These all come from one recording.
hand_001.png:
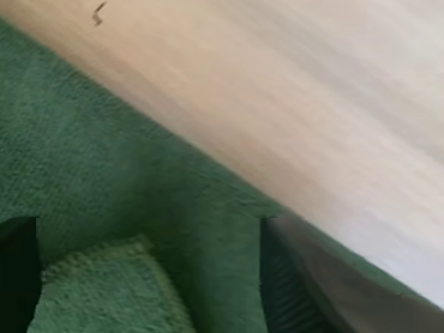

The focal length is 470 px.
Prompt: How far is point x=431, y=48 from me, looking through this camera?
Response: 16.1 cm

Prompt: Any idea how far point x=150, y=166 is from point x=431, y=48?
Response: 10.5 cm

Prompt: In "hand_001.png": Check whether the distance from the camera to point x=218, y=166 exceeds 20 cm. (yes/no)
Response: no

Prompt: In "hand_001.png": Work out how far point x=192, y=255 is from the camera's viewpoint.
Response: 15.6 cm

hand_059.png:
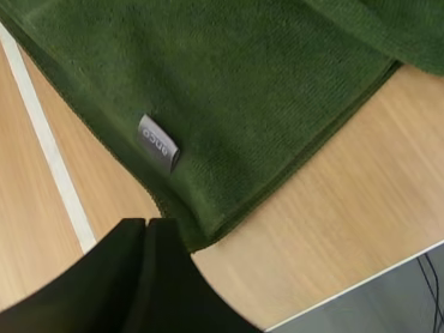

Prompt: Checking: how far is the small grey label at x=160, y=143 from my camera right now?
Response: 28.4 cm

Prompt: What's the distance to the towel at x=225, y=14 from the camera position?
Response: 27.9 cm

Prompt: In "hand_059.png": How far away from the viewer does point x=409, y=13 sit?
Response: 25.2 cm

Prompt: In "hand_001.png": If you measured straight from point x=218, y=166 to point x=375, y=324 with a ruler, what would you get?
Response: 9.8 cm

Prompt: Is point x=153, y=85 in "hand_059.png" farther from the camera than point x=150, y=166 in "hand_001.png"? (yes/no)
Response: yes

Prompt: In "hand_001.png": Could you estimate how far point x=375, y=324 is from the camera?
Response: 6.6 cm

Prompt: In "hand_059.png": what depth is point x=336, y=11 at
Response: 25.5 cm

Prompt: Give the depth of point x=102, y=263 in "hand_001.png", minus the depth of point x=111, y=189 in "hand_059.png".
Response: -15.6 cm

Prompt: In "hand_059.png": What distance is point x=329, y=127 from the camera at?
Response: 25.9 cm

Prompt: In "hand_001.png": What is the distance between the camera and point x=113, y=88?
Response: 16.5 cm

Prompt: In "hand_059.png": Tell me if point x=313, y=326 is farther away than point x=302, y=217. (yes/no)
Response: yes

